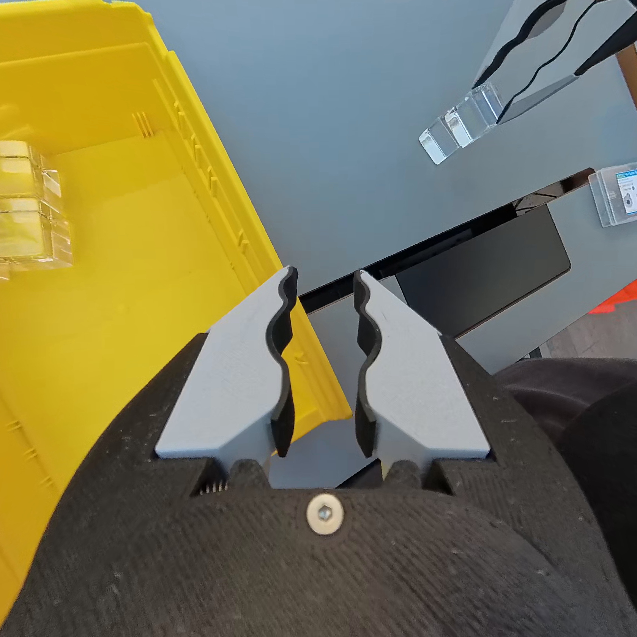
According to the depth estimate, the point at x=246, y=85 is 0.290 m from the camera.
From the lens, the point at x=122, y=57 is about 0.195 m away.
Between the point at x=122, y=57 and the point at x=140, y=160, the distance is 0.077 m.
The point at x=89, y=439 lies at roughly 0.242 m from the camera.
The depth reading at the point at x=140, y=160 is 0.260 m.
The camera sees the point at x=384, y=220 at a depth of 0.324 m.
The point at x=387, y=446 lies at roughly 0.072 m from the camera.
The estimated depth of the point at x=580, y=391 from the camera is 0.267 m.
